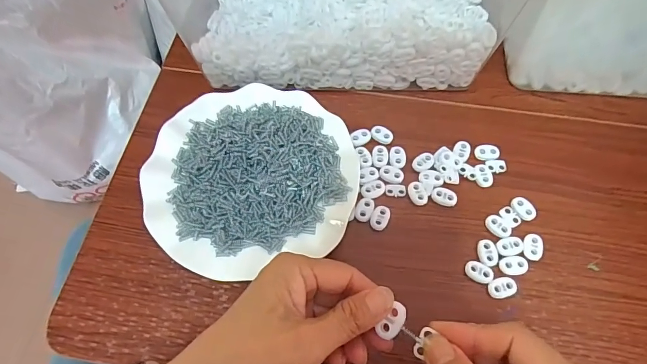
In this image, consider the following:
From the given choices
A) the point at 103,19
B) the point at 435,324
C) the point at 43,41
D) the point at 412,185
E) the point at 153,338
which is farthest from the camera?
the point at 103,19

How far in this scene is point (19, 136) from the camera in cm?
65.8

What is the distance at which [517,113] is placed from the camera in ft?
1.296

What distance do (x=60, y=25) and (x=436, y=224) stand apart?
2.288 ft

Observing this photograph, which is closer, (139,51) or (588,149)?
(588,149)

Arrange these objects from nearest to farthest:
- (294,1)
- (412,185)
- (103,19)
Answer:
1. (412,185)
2. (294,1)
3. (103,19)

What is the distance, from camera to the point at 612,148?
1.247 feet

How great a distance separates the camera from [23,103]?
0.627 m

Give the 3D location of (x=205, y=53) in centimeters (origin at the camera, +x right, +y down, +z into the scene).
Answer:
(-11.3, -12.2, 37.4)

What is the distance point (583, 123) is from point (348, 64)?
24.5 cm

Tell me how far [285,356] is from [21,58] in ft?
2.306

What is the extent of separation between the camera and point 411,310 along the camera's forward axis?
0.318 m

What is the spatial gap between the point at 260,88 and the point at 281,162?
9.2 centimetres

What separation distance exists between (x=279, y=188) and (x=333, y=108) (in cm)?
11.2

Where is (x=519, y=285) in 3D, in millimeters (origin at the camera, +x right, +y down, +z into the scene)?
(162, 85, 322)

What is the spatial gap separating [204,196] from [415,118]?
0.719 ft

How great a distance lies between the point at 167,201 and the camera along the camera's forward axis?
33.9 centimetres

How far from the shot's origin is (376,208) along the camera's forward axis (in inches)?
13.69

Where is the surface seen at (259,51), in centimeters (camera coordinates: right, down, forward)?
(-6.0, -12.3, 36.9)

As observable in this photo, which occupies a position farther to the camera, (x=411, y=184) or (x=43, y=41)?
(x=43, y=41)

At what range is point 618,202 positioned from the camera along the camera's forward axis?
35.5 centimetres

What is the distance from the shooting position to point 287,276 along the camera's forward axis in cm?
22.6
